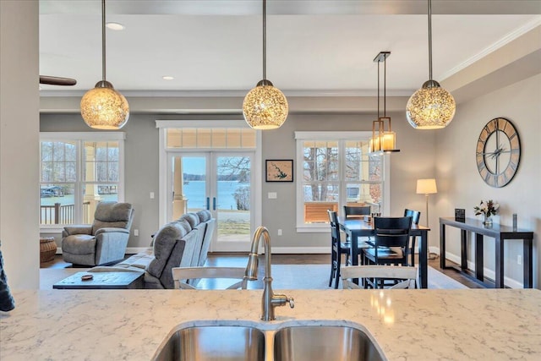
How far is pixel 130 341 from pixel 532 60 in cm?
431

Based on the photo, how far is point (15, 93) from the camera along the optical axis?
1.82 meters

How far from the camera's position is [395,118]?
6246 mm

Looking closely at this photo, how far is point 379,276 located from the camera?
187 cm

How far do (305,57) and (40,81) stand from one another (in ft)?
8.99

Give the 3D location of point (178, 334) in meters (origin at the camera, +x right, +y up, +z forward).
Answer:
(-0.33, -0.55, 1.21)

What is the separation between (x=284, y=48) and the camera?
12.5 feet

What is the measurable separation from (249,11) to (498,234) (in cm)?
356

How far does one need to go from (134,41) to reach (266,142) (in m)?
3.09

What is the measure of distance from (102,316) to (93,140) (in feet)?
19.1

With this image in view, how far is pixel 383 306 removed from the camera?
1373 mm

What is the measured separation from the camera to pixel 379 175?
6348mm

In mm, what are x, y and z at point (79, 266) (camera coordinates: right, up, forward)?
(-3012, -1363, 5320)

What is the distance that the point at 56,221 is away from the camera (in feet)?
20.5

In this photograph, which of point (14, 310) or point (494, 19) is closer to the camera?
point (14, 310)

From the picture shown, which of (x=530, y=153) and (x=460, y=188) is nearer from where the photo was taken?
(x=530, y=153)

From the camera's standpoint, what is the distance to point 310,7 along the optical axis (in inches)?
91.1

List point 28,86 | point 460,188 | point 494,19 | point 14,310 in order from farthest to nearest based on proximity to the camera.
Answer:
point 460,188
point 494,19
point 28,86
point 14,310

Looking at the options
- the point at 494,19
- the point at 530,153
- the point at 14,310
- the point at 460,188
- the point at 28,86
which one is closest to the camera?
the point at 14,310

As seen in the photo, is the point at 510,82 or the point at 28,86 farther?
the point at 510,82

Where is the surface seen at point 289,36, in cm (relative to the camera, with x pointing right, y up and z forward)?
(20, 149, 348)

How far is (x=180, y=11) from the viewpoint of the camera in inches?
93.8

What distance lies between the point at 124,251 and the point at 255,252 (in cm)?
535
